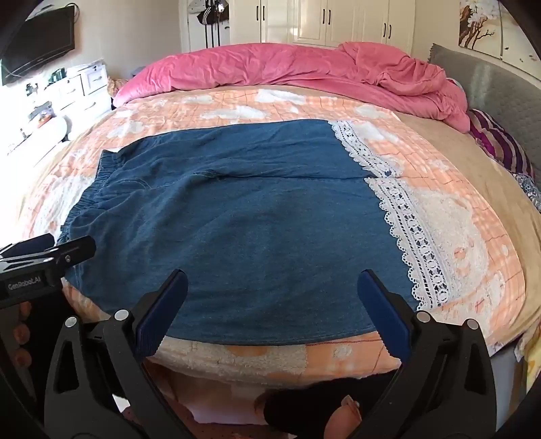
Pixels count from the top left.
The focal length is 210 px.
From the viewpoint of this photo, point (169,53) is 207.4 centimetres away.
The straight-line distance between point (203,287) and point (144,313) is 10.9 centimetres.
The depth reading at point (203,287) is 16.9 centimetres.
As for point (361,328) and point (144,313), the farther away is point (361,328).
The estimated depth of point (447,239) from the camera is 19.7 centimetres.
